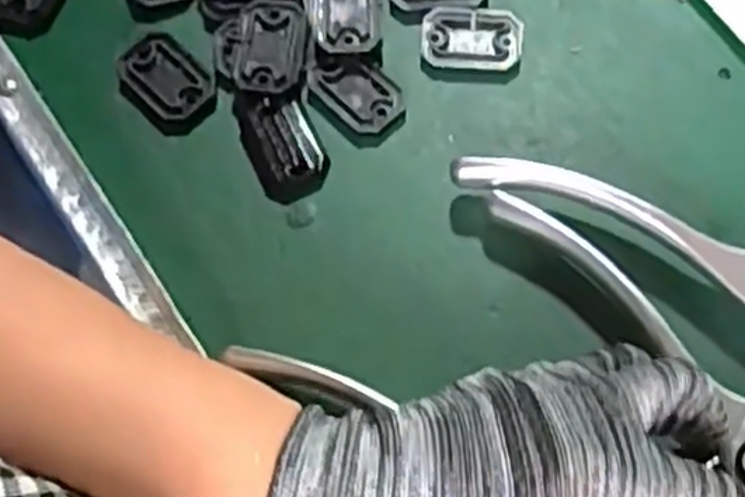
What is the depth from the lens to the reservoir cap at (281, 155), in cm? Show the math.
Opposite edges: (240, 92), (293, 203)
True size across the view ~ 4.9 cm
Apparent size = sqrt((293 - 240)**2 + (203 - 92)**2) = 123 px
Focal length ~ 900 px
Distance = focal length * true size / apparent size = 900 * 4.9 / 123 = 35.9 cm
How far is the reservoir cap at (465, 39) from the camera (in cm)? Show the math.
Opposite edges: (420, 37), (523, 42)
True size across the view ~ 4.3 cm
Apparent size = sqrt((523 - 420)**2 + (42 - 37)**2) = 103 px
Distance = focal length * true size / apparent size = 900 * 4.3 / 103 = 37.6 cm
